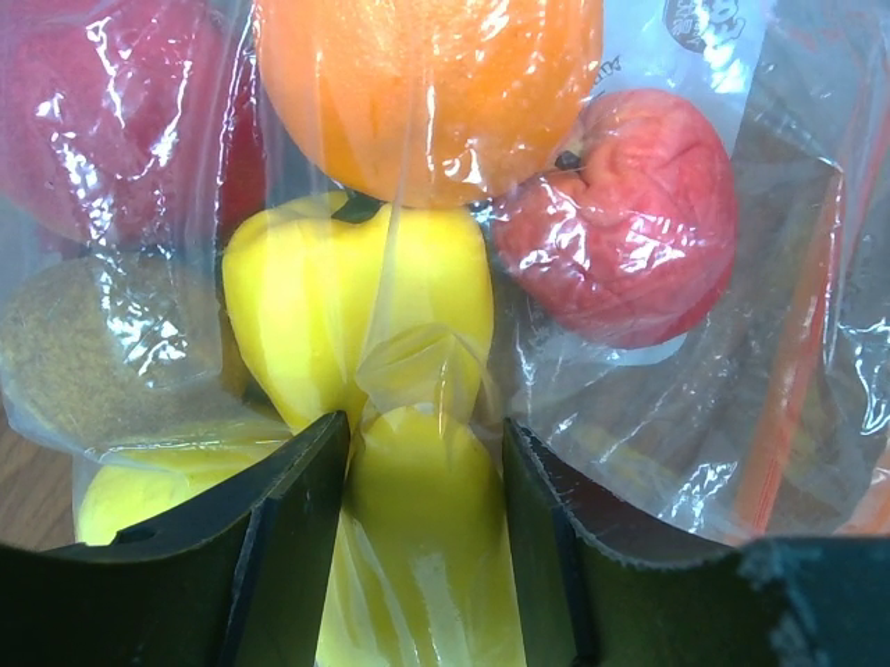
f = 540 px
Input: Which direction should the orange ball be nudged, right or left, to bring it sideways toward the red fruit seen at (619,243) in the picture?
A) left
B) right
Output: B
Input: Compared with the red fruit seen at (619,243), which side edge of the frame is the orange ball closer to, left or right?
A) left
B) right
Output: A
